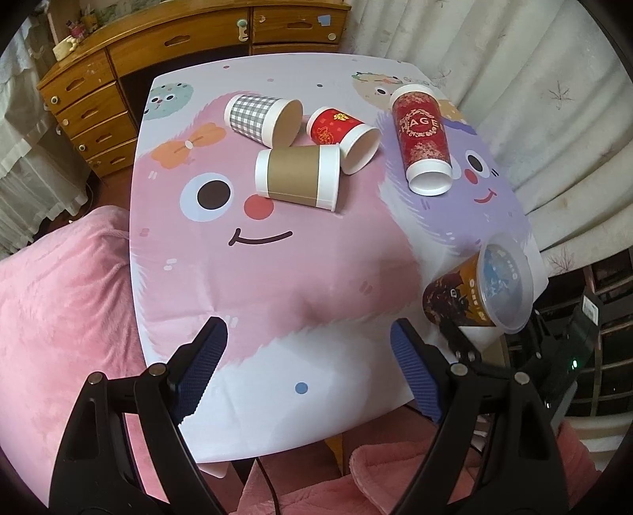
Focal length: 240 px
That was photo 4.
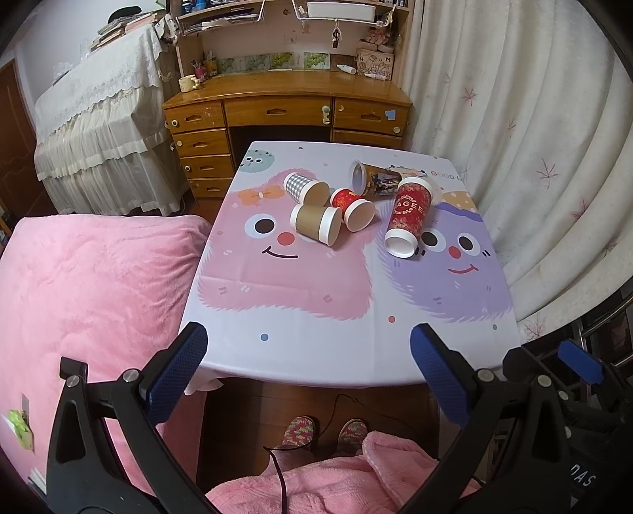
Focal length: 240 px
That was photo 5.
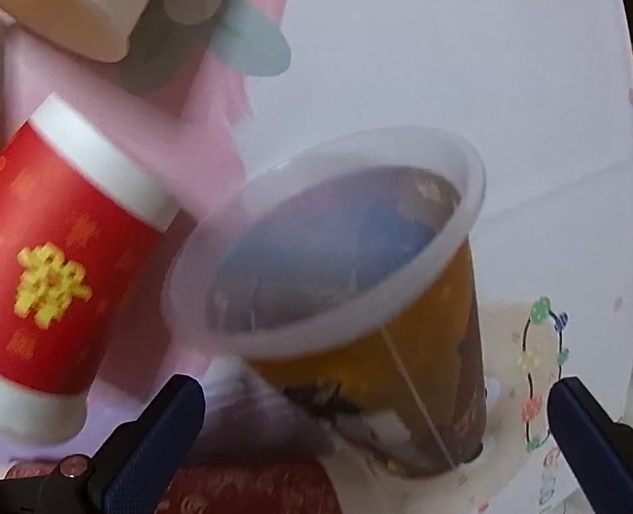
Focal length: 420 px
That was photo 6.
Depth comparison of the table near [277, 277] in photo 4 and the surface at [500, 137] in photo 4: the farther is the surface at [500, 137] in photo 4.
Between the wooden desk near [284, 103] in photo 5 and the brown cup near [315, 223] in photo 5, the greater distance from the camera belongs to the wooden desk.
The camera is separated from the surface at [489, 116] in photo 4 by 40 centimetres.
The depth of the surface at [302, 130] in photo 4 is 35 centimetres.
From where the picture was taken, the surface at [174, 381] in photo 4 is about 7 centimetres away.
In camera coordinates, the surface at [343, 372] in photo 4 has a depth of 25 centimetres.
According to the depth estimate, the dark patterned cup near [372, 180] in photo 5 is 53 centimetres from the camera.
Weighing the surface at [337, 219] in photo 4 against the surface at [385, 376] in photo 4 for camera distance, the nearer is the surface at [385, 376] in photo 4.
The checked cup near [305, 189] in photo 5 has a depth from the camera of 52 centimetres.
